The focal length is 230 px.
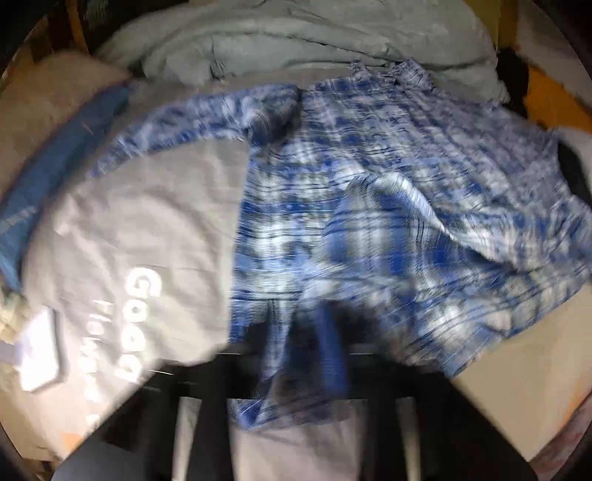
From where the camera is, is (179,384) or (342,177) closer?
(179,384)

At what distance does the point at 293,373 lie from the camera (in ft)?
0.398

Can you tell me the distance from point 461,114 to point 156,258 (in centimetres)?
55.7

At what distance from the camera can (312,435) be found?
0.344 feet

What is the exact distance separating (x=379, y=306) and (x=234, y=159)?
0.712 ft

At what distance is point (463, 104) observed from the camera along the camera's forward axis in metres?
0.338

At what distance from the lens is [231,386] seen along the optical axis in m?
0.071

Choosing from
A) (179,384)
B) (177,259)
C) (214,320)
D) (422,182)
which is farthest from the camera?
(422,182)

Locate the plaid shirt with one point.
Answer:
(370, 207)

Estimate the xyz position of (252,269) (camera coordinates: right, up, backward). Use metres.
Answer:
(-0.029, -0.015, -0.165)

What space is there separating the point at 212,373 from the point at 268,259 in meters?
0.108

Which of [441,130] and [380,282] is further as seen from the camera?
[441,130]

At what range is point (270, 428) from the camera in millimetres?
107

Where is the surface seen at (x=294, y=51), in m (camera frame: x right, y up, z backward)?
(0.002, 0.482, -0.404)

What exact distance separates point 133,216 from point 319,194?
20.4cm

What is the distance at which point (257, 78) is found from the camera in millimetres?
425

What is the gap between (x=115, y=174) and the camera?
27.0 cm

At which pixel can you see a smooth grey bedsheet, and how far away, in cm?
[148, 229], 19.7 cm

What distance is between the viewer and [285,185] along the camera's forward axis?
0.709ft
